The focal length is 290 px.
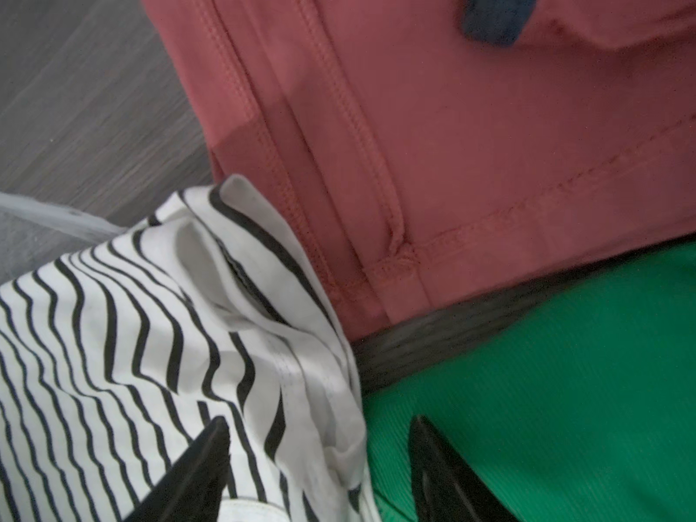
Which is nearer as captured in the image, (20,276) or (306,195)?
(306,195)

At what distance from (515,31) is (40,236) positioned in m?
0.240

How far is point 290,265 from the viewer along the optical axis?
0.325 ft

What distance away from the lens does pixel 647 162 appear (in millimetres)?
86

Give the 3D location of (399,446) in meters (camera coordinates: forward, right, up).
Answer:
(0.102, 0.017, -0.060)

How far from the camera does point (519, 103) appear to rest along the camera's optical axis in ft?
0.302

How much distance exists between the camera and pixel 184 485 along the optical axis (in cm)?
6.3

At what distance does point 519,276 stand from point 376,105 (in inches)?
2.79

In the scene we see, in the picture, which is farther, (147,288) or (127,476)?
(127,476)

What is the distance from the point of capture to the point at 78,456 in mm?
167

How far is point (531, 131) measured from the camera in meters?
0.092

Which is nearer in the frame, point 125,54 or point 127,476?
point 125,54

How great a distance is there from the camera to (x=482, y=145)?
0.095m

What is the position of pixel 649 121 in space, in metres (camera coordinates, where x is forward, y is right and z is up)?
(0.085, 0.081, 0.035)

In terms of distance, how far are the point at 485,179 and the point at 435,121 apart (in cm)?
2.4

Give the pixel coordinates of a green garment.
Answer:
(578, 384)

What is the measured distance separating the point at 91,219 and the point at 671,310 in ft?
0.778

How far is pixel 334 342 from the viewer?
10.3 centimetres
